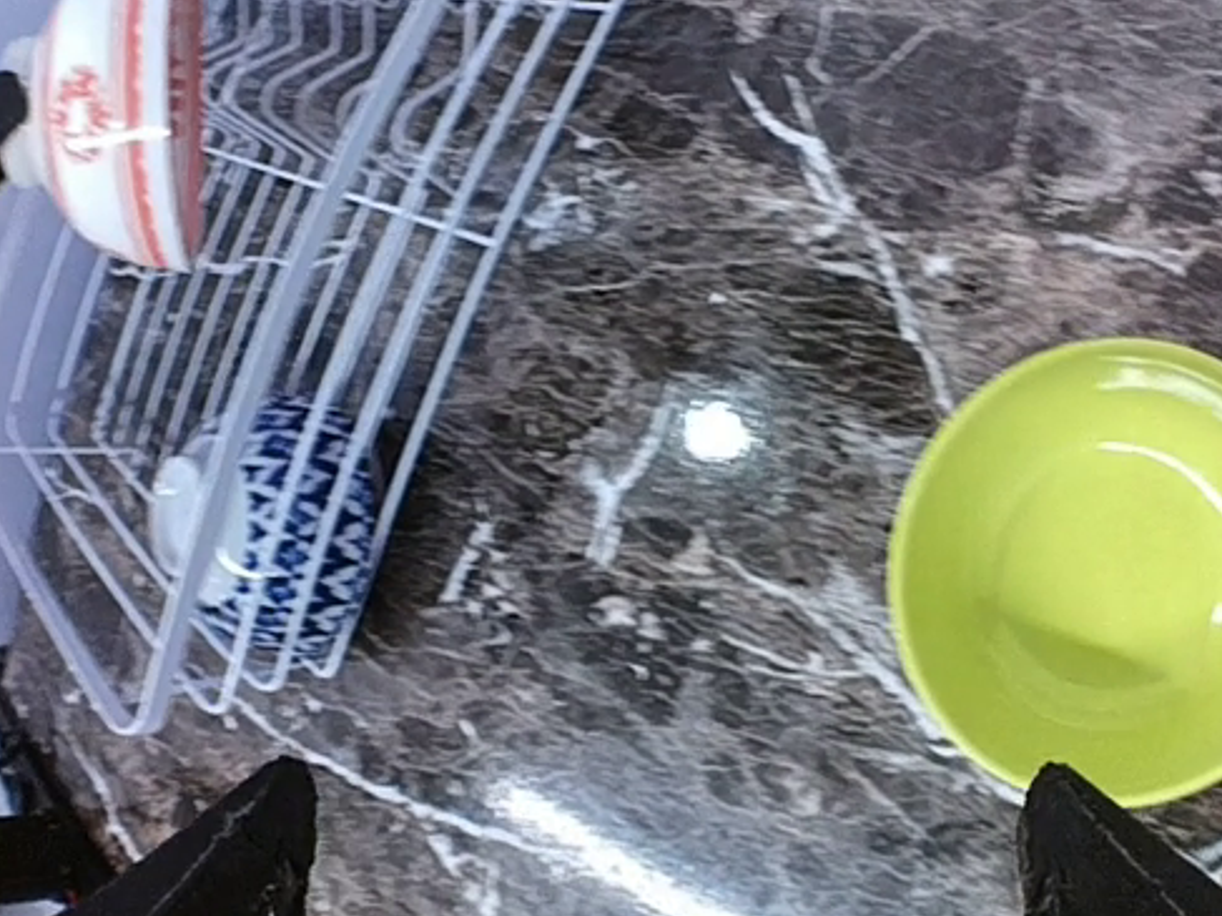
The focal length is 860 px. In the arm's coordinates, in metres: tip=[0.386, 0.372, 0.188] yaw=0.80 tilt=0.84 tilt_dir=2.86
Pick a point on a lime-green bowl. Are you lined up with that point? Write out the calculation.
Lime-green bowl: pixel (1117, 543)
Going straight down, the gripper lands at: (937, 692)
Gap right in the image ≈ 0.056 m
Gap up in the image ≈ 0.039 m
Image right, in the arm's axes = (cos(yaw), sin(yaw)) = (cos(0.80), sin(0.80)) = (0.697, 0.717)
Image up, in the arm's axes = (-sin(yaw), cos(yaw)) = (-0.717, 0.697)
Move = gap right × image right + gap up × image up = 0.056 × (0.697, 0.717) + 0.039 × (-0.717, 0.697) = (0.011, 0.067) m
New position = tip + move = (0.386, 0.372) + (0.011, 0.067) = (0.397, 0.439) m
Length of the move = √(0.011² + 0.067²) = 0.068 m
Lined up (within 0.02 m)? 0.068 ≥ 0.02, so no
